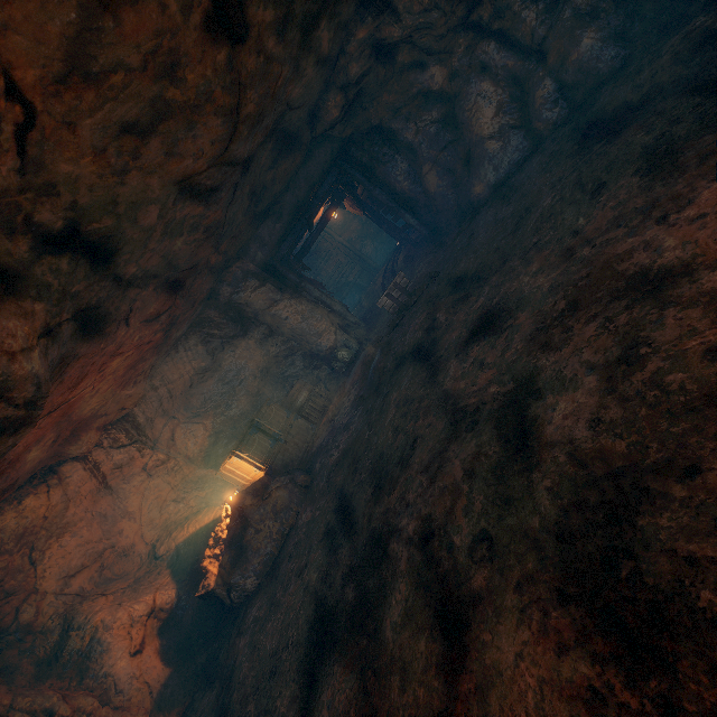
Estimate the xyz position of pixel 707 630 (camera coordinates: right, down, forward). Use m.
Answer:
(1.70, 1.32, 1.74)

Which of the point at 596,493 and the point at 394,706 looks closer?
the point at 596,493

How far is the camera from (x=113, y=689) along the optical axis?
6949mm

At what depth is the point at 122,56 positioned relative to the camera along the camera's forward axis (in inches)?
119

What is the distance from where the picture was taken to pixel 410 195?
492 inches

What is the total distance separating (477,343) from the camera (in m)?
5.56

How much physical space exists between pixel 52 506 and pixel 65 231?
7.04 metres

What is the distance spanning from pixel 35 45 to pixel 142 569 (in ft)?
37.1

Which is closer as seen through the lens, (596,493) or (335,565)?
(596,493)

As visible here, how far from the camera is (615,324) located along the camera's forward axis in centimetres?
334

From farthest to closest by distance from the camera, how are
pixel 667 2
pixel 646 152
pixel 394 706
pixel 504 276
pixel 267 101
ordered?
pixel 667 2, pixel 504 276, pixel 267 101, pixel 646 152, pixel 394 706

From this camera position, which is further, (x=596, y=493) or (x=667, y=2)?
(x=667, y=2)

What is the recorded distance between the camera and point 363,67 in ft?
28.4

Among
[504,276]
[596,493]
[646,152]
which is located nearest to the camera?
[596,493]

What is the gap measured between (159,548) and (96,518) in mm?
1806

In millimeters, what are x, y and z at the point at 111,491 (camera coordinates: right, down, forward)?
(-6864, 3689, 9961)

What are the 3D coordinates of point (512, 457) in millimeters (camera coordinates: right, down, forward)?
(1532, 986, 3564)

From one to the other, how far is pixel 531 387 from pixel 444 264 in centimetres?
628

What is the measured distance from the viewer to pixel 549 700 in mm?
2127

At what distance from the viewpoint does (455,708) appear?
262 cm

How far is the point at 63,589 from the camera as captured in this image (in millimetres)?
8062

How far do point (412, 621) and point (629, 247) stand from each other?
437 cm

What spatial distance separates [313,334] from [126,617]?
8.78 metres
